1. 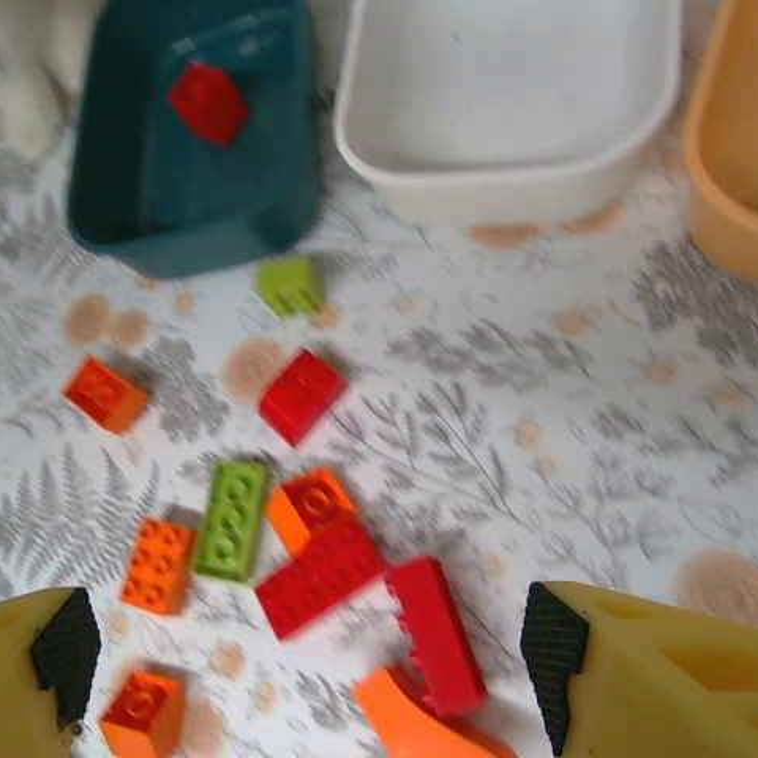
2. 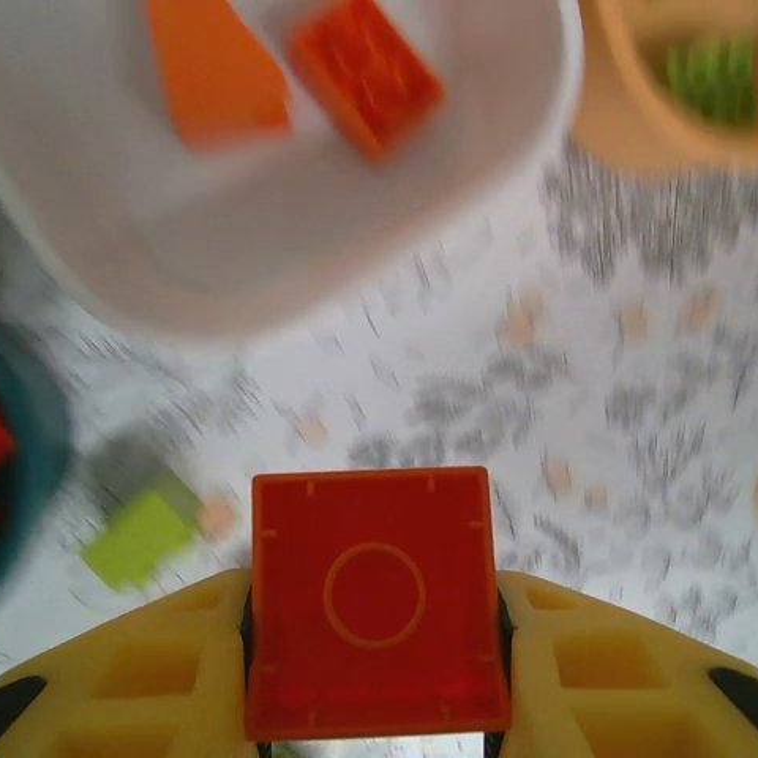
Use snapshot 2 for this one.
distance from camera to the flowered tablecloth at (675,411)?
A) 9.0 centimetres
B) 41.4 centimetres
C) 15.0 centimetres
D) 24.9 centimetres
D) 24.9 centimetres
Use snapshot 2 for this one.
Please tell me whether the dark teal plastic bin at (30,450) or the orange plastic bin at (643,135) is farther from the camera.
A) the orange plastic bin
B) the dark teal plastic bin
A) the orange plastic bin
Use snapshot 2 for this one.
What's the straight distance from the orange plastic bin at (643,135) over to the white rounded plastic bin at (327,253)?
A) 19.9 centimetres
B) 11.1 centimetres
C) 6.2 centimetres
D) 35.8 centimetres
B) 11.1 centimetres
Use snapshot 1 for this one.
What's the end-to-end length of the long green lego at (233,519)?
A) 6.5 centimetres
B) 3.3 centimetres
A) 6.5 centimetres
